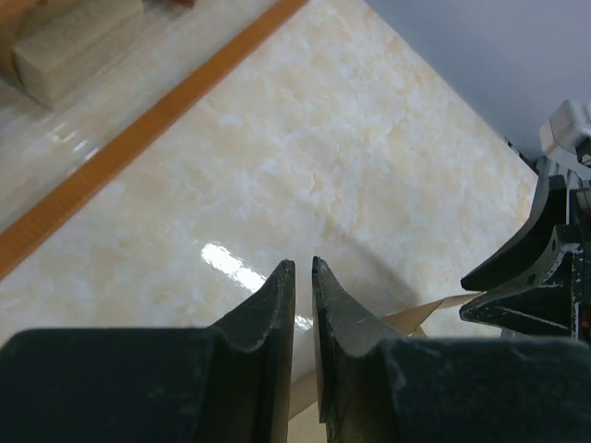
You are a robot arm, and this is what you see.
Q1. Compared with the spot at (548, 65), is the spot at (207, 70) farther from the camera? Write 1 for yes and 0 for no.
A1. 0

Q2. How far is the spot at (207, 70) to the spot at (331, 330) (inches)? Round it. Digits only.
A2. 12

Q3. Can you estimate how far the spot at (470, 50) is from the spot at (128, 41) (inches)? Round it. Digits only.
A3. 19

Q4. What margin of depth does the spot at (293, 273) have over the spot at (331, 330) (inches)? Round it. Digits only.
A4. 2

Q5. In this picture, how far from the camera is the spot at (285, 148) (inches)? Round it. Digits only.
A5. 15

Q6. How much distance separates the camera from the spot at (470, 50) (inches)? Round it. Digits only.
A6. 21

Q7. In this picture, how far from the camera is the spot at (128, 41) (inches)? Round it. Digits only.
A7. 12

